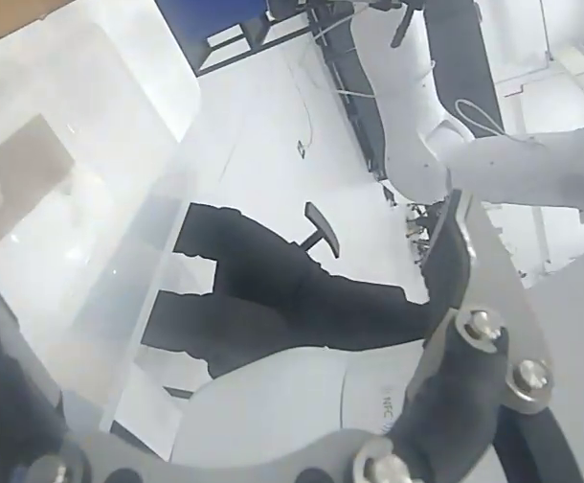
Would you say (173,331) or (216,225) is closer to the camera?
(173,331)

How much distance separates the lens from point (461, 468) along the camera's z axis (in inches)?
2.80

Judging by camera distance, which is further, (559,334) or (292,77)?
(292,77)

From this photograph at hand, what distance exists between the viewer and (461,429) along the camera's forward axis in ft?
0.239

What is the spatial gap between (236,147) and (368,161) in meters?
3.428

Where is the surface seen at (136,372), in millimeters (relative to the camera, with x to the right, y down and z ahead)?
(-328, 277, 975)

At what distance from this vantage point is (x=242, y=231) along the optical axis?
49.24 inches

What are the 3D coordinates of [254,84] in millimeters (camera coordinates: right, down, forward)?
(-256, -1096, 3123)

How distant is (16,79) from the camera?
1.292 ft

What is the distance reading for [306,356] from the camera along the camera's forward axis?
49.7 cm

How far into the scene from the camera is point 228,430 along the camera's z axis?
438 mm

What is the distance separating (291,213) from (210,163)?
107.1cm

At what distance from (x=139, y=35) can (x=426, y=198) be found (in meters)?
0.482

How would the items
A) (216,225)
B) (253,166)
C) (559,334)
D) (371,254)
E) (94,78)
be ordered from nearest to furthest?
(559,334), (94,78), (216,225), (253,166), (371,254)

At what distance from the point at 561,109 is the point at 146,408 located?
6.846 m

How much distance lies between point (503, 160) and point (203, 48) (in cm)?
207.7

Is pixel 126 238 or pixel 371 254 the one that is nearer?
pixel 126 238

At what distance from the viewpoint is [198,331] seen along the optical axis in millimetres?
1075

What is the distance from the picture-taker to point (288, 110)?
3675 millimetres

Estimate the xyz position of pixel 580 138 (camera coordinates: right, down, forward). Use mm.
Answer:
(311, -111, 518)

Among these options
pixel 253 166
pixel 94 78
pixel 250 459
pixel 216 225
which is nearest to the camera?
pixel 250 459

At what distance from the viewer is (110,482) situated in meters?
0.063

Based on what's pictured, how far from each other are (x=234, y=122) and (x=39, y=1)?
7.385 feet
